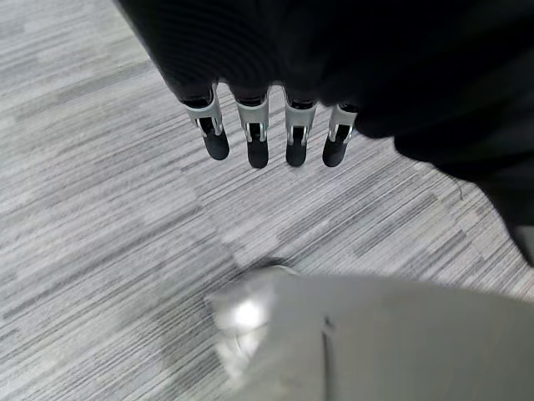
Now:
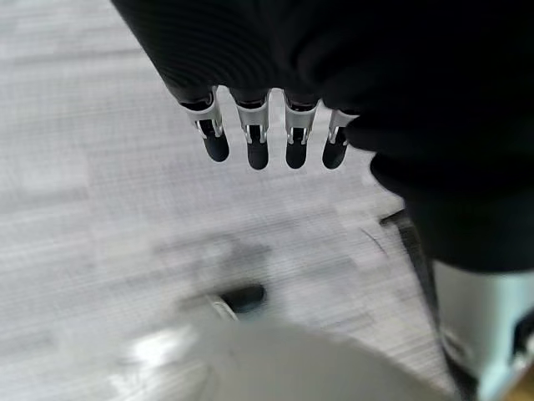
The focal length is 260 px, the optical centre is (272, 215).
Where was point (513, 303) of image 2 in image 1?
out of view
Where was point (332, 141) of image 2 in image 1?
on the gripper
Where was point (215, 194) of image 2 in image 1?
[300, 176]
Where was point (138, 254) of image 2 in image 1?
[261, 246]
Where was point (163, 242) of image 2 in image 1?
[277, 229]
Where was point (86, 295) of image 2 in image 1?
[235, 294]
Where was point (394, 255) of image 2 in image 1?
[454, 183]
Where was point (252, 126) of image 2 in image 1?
on the gripper
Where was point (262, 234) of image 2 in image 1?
[351, 198]
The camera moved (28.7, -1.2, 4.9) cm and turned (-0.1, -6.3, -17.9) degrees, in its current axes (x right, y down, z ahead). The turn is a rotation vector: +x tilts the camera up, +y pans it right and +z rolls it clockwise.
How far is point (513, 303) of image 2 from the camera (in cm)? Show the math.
Match in image 1: out of view, so can't triangulate
Estimated depth ≈ 6.9 cm
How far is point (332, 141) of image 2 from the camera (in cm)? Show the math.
Match in image 1: it moves with the camera, so can't triangulate
Estimated depth ≈ 16.6 cm
